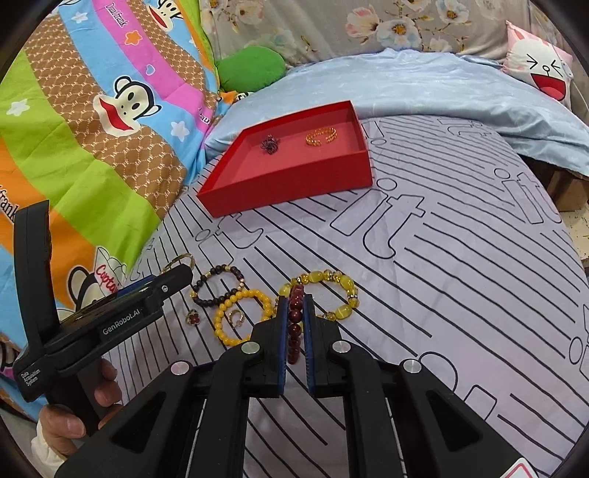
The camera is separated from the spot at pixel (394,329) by 0.156 meters.
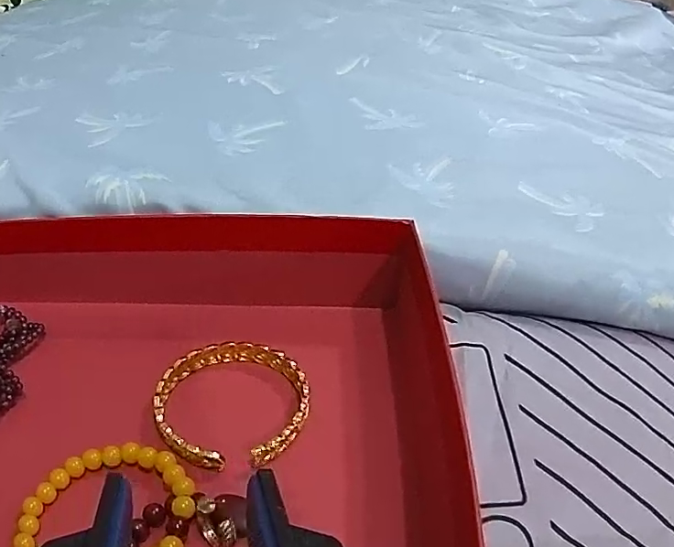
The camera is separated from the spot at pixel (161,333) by 0.235 meters.
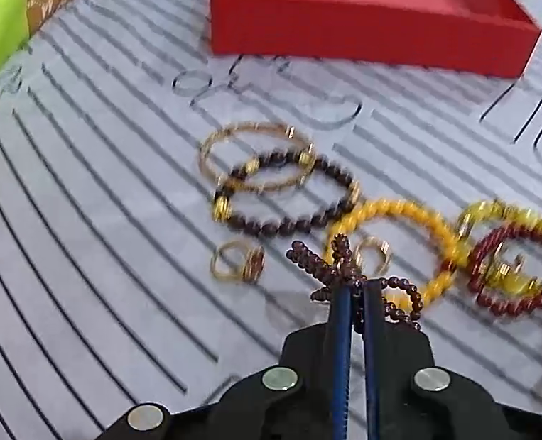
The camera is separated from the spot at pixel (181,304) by 0.186 meters.
